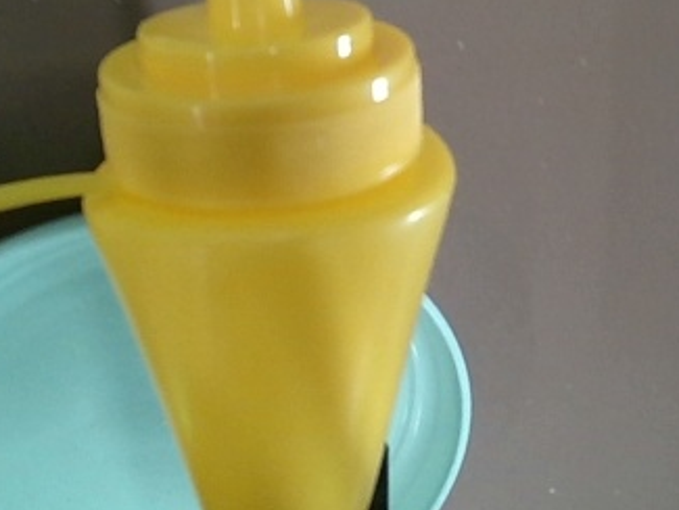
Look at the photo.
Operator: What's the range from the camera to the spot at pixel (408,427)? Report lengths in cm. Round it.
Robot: 30 cm.
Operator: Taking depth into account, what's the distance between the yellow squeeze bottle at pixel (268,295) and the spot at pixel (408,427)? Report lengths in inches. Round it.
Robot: 8 in.
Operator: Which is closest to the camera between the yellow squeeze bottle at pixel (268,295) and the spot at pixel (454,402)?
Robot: The yellow squeeze bottle at pixel (268,295).
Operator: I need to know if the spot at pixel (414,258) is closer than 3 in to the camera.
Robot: Nope.
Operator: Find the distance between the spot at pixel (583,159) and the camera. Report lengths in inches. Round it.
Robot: 11 in.
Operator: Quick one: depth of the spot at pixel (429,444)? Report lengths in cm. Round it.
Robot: 30 cm.
